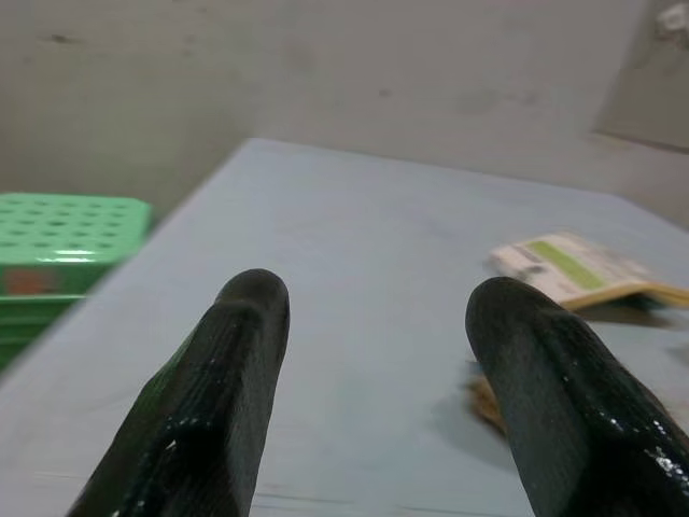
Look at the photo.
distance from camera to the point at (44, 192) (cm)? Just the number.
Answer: 89.5
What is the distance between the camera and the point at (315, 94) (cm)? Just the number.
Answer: 84.6
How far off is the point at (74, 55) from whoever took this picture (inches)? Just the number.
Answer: 32.2
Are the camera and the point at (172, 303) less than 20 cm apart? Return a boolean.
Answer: False
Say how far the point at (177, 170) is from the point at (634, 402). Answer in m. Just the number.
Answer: 0.939
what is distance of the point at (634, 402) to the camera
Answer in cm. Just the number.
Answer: 6.1
